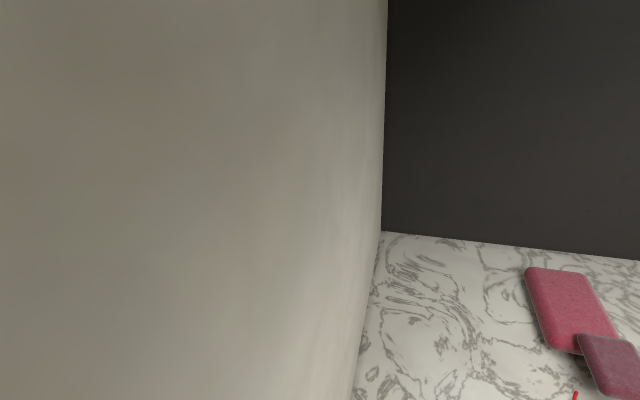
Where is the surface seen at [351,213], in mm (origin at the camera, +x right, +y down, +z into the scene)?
(124, 53, 1140)

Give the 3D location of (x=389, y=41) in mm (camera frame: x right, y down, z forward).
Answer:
(431, -983, 1791)

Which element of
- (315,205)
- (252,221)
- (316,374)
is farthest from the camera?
(316,374)

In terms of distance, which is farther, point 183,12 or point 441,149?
point 441,149

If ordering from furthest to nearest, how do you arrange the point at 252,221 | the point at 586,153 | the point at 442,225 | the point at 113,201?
the point at 442,225 → the point at 586,153 → the point at 252,221 → the point at 113,201

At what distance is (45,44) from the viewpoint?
0.531 ft

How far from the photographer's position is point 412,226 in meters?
2.565

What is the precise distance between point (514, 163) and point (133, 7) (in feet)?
7.650

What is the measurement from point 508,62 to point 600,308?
158.5 centimetres

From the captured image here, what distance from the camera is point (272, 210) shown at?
45.8 cm

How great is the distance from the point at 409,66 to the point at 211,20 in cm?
182.3

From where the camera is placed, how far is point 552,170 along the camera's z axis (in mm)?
1960

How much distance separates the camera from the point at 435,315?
6.432 ft

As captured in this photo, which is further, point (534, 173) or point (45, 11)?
point (534, 173)

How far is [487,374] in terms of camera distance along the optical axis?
1.641 metres

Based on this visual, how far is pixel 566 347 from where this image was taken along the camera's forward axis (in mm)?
1638

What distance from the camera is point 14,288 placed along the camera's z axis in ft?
0.519

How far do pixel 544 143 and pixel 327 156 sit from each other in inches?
73.07

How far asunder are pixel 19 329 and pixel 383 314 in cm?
206.9

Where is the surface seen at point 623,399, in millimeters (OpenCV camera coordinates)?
(1429, 939, 1360)

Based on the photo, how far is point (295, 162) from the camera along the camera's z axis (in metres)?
0.532

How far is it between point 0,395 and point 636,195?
2857 millimetres

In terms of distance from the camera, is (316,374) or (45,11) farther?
(316,374)
